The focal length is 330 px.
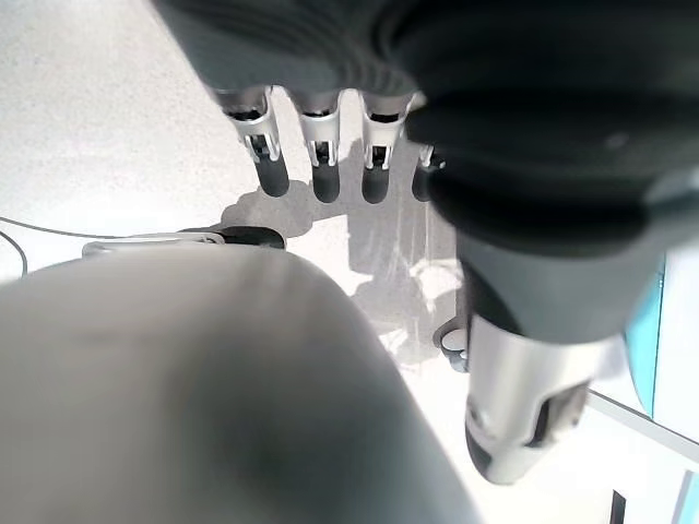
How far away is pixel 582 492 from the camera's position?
97.3cm

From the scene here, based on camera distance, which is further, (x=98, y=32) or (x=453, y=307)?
(x=453, y=307)

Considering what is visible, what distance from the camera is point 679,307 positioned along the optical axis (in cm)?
36.6

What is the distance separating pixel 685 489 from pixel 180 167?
2.876 ft

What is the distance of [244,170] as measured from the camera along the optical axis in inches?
24.83

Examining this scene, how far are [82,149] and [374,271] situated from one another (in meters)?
0.554

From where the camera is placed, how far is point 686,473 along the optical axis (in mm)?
426

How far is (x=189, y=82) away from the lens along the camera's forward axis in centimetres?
59.0

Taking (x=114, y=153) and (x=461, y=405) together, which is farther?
(x=461, y=405)

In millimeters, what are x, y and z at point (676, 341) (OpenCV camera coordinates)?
(359, 56, 373)

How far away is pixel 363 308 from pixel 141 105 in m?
0.542

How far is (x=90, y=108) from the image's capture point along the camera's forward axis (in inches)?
21.94

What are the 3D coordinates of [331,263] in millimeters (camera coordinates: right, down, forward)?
(-30, -54, 697)

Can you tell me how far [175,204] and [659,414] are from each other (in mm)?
762

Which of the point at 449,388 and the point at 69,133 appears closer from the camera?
the point at 69,133

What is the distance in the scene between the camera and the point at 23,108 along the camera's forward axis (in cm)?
53.2

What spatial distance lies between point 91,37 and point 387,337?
74.5cm

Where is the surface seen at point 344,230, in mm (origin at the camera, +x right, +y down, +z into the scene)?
(-3, -121, 694)

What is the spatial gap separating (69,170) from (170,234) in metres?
0.180

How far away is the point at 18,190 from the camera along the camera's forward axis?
541 mm

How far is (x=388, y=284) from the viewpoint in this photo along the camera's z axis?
0.735 meters
